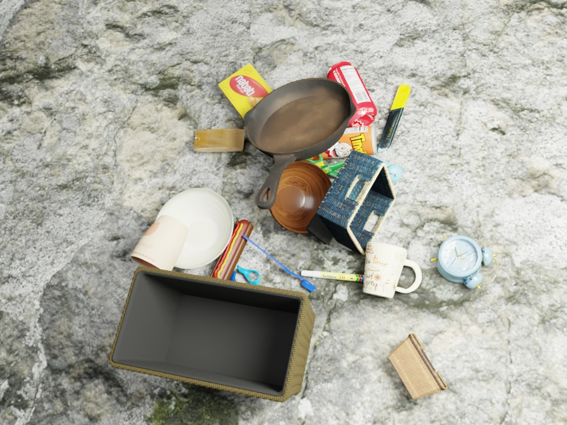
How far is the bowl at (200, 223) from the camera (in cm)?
118.1
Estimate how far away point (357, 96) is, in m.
1.179
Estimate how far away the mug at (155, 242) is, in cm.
111.7
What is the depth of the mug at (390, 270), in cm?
108.6
